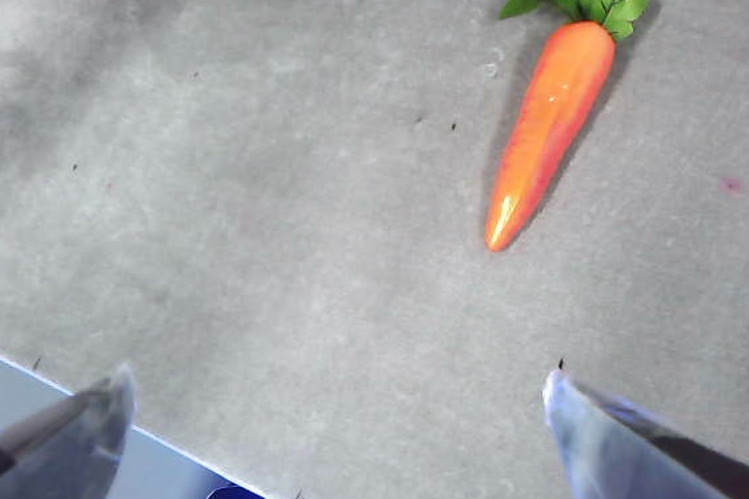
> Which way is the carrot at [572, 70], left or right of the gripper jaws? Return JSON.
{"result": "right"}
> How much more must the gripper move forward for its fingers to be level with the carrot at [572, 70]? Use cm. Return JSON.
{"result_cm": 24.0}
> How much up or down, in end-effector terms, separates the jaws' aim from the carrot at [572, 70]? Use cm. Return JSON. Positive means down.
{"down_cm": -5.5}
